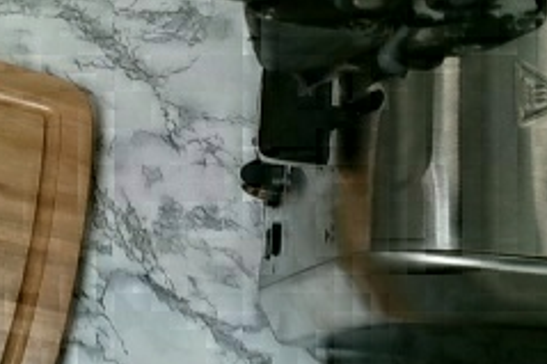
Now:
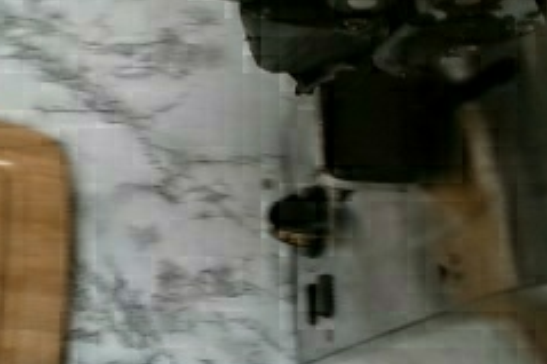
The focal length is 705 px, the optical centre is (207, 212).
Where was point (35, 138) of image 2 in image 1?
[69, 89]
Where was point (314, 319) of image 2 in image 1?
[268, 255]
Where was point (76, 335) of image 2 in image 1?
[94, 246]
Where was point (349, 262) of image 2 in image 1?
[291, 215]
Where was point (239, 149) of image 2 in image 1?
[234, 111]
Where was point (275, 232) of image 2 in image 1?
[245, 186]
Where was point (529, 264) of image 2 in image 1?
[378, 236]
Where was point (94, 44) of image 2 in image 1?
[124, 10]
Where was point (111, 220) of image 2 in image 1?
[127, 159]
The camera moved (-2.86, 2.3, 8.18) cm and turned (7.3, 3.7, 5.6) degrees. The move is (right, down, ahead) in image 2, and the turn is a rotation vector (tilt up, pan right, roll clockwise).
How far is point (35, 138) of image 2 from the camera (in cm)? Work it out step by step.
Match in image 1: (69, 89)
Lens distortion: small
Corrected for the turn = (69, 89) rotated by (-7.3, -3.7, -5.6) degrees = (16, 195)
Shift in y = 195 - 138 = 57 px
Pixels from centre = 195 - 212 = -17 px
Depth = (focal length * move down - pixels from centre * move ahead) / shift = (705 * 2.3 - (-17) * 8.18) / 57 = (1621.5 - (-139.06)) / 57 = 1760.56 / 57 = 30.9 cm
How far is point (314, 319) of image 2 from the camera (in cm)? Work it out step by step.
Match in image 1: (268, 255)
Lens distortion: small
Corrected for the turn = (268, 255) rotated by (-7.3, -3.7, -5.6) degrees = (231, 342)
Shift in x = 231 - 314 = -83 px
Pixels from centre = 231 - 207 = 24 px
Depth = (focal length * move right - pixels from centre * move ahead) / shift = (705 * (-2.86) - 24 * 8.18) / (-83) = (-2016.3 - 196.32) / (-83) = -2212.62 / (-83) = 26.7 cm
